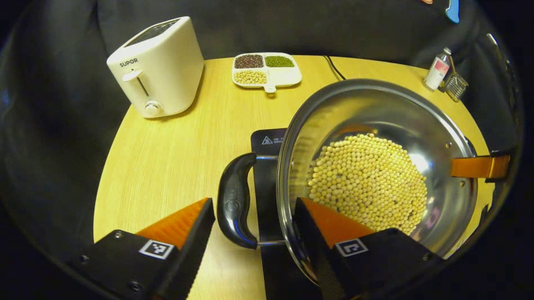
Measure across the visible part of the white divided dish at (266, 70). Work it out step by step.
Physical span ≈ 16.2 cm
Edges: (231, 72), (301, 72)
Span in pixels = 301 - 231 = 70 px
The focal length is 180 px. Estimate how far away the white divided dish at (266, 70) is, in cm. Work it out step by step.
Distance = focal length × physical span / span in pixels = 180 × 16.2 / 70 = 41.7 cm
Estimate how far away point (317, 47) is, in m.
0.45
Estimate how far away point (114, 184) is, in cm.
22.9
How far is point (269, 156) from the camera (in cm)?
21.4
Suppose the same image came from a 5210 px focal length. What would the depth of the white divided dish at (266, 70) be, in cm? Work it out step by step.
Distance = focal length × physical span / span in pixels = 5210 × 16.2 / 70 = 1205.7 cm
